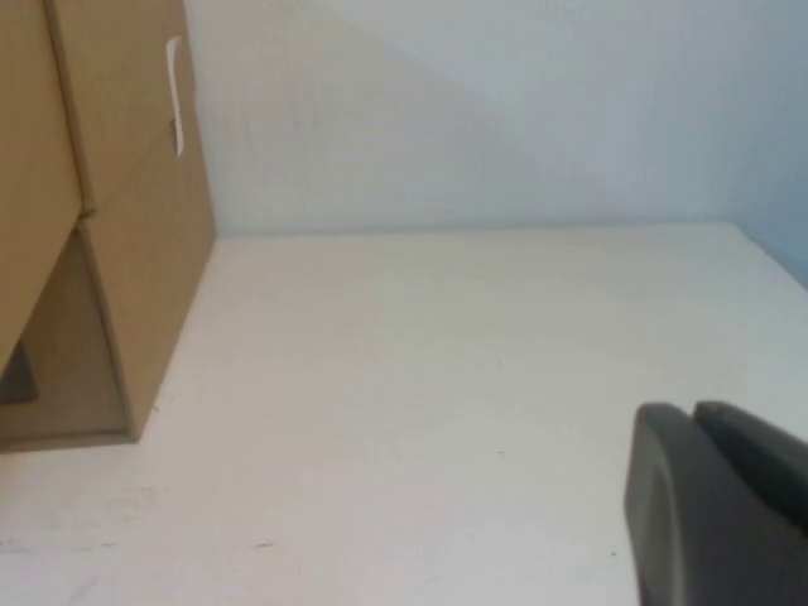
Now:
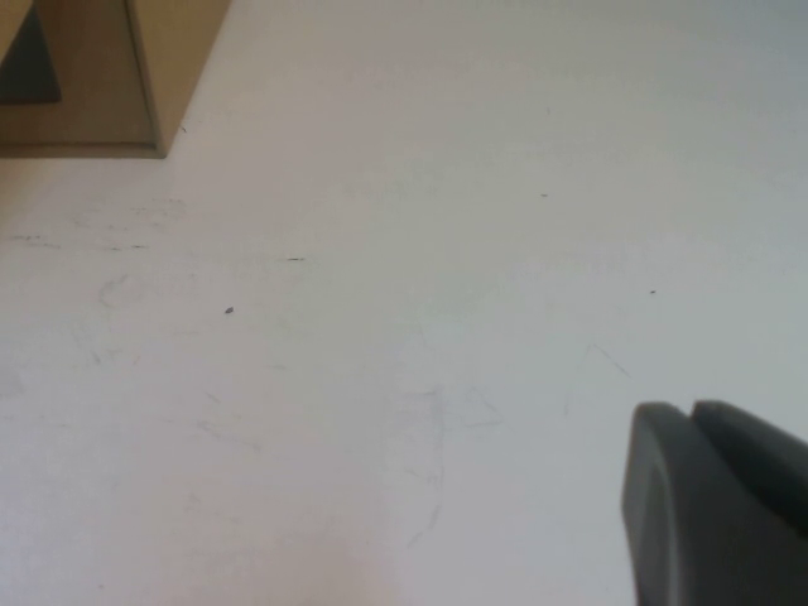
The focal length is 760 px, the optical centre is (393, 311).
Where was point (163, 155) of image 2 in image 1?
[136, 439]
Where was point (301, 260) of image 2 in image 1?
[270, 545]
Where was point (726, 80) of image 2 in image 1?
[655, 318]
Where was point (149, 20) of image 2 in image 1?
[123, 322]
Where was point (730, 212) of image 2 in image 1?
hidden
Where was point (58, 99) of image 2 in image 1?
[36, 398]
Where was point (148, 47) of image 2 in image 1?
[122, 346]
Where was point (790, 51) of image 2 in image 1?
[710, 283]
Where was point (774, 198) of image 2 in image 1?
hidden
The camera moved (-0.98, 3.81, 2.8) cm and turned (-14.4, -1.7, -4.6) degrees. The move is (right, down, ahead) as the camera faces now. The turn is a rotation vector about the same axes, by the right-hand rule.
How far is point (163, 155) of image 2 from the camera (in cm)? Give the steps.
In image 1: (136, 439)
Lens distortion: small
With the camera's turn undone = (136, 439) rotated by (14.4, 1.7, 4.6) degrees = (161, 227)
Parallax in y = 227 - 155 = 72 px
Pixels from centre = 227 - 311 = -84 px
Depth = (focal length × move down - pixels from centre × move ahead) / parallax = (760 × 3.81 - (-84) × 2.8) / 72 = (2895.6 - (-235.2)) / 72 = 3130.8 / 72 = 43.5 cm
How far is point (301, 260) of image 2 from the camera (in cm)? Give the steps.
In image 1: (270, 545)
Lens distortion: small
With the camera's turn undone = (270, 545) rotated by (14.4, 1.7, 4.6) degrees = (288, 338)
Parallax in y = 338 - 260 = 78 px
Pixels from centre = 338 - 311 = 27 px
Depth = (focal length × move down - pixels from centre × move ahead) / parallax = (760 × 3.81 - 27 × 2.8) / 78 = (2895.6 - 75.6) / 78 = 2820 / 78 = 36.2 cm
